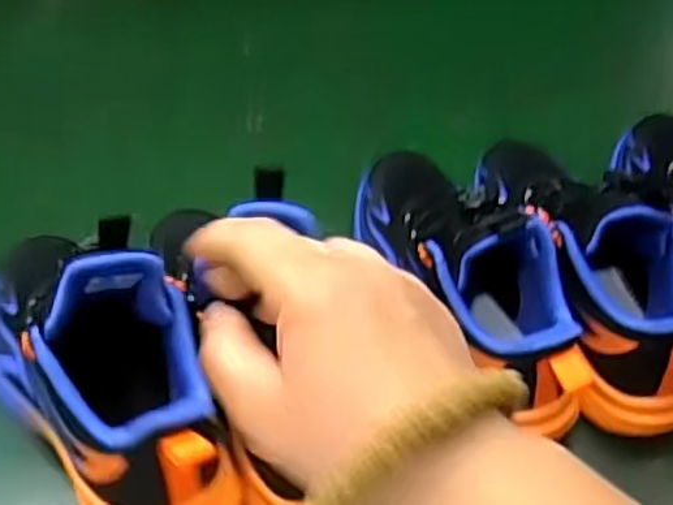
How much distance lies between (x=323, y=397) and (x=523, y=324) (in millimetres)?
351

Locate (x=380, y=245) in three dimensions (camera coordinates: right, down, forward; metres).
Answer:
(0.033, -0.005, 0.586)

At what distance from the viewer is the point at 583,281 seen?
0.488m

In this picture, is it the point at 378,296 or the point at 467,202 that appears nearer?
the point at 378,296

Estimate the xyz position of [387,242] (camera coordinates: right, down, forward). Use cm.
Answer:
(3.7, -0.7, 58.2)

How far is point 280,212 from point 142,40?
0.499m

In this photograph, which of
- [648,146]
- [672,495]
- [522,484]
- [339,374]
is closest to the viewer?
[522,484]

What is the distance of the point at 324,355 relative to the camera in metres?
0.214

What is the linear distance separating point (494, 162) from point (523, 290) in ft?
0.451

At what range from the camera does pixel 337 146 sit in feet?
2.418

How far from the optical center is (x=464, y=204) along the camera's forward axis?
489mm

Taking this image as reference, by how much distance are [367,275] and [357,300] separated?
0.012 meters

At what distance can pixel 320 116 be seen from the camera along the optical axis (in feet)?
2.532

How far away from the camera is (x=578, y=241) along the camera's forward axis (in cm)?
49.3

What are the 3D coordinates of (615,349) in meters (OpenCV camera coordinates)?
(0.171, 0.059, 0.484)

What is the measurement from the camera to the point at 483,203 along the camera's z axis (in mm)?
483

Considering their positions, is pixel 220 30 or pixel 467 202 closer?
pixel 467 202

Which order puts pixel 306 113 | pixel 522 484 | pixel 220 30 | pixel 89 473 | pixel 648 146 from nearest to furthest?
pixel 522 484, pixel 89 473, pixel 648 146, pixel 306 113, pixel 220 30

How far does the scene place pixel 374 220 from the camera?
603 millimetres

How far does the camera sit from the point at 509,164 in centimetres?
62.3

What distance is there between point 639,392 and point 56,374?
346 millimetres

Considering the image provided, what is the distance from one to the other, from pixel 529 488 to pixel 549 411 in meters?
0.308
